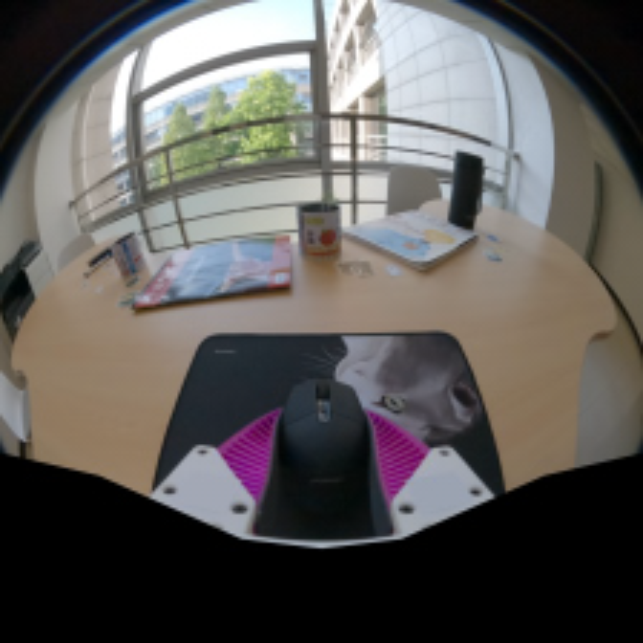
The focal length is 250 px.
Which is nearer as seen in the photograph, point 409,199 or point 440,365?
point 440,365

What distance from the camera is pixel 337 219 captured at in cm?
38.3

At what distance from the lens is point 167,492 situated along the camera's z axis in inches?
2.40

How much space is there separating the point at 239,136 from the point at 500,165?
6.730 feet

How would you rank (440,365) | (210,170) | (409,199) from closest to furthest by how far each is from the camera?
(440,365) < (409,199) < (210,170)

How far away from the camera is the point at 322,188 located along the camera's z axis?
1.579 metres

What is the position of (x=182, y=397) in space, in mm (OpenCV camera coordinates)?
(-143, 78, 219)

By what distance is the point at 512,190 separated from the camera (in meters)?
1.398

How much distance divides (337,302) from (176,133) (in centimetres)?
192.8

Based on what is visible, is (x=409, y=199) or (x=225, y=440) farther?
(x=409, y=199)

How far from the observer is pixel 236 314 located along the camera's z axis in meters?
0.320

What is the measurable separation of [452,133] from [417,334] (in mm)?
1826

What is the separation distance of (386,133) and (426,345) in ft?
5.571

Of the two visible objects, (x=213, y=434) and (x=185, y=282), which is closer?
(x=213, y=434)

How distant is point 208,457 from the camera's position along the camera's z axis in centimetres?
9.0

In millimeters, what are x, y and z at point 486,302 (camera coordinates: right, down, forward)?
(249, -27, 320)

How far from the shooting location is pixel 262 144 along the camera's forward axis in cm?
137.0

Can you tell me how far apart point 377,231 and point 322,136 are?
133.3cm

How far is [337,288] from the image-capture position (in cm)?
35.4

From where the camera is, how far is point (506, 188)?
4.701 ft

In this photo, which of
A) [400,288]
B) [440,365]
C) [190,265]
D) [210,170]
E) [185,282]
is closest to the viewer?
[440,365]

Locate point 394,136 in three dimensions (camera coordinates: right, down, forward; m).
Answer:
(0.499, -1.265, 1.320)

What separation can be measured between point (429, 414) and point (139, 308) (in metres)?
0.440
